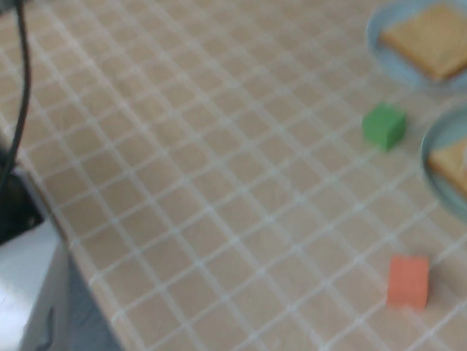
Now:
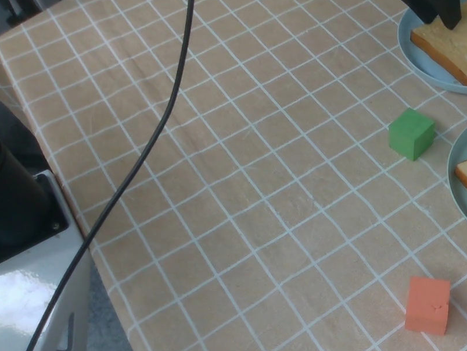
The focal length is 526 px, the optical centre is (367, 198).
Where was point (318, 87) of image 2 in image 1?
[291, 82]
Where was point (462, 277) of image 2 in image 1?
[439, 255]
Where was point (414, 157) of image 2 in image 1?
[387, 146]
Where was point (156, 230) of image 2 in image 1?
[134, 222]
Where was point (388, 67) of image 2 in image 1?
[358, 64]
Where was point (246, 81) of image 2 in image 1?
[220, 78]
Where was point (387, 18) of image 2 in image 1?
[357, 18]
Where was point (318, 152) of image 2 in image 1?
[294, 144]
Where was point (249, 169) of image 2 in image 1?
[226, 161]
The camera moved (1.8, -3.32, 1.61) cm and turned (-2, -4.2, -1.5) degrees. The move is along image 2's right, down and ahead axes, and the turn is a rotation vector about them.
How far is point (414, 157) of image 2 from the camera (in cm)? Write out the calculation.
In image 1: (387, 146)
Lens distortion: small
With the camera's turn undone = (387, 146) rotated by (2, 4.2, 1.5) degrees = (428, 128)
Shift in y = 128 − 157 = -29 px
Pixels from centre = 128 − 198 = -70 px
Depth = (focal length × move down − pixels from centre × move ahead) / shift = (526 × (-3.32) − (-70) × 1.61) / (-29) = (-1746.32 − (-112.7)) / (-29) = -1633.62 / (-29) = 56.3 cm
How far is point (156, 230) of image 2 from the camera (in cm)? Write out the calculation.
In image 1: (134, 222)
Lens distortion: small
With the camera's turn undone = (134, 222) rotated by (2, 4.2, 1.5) degrees = (179, 198)
Shift in y = 198 − 230 = -32 px
Pixels from centre = 198 − 198 = 0 px
Depth = (focal length × move down − pixels from centre × move ahead) / shift = (526 × (-3.32) − 0 × 1.61) / (-32) = (-1746.32 − 0) / (-32) = -1746.32 / (-32) = 54.6 cm
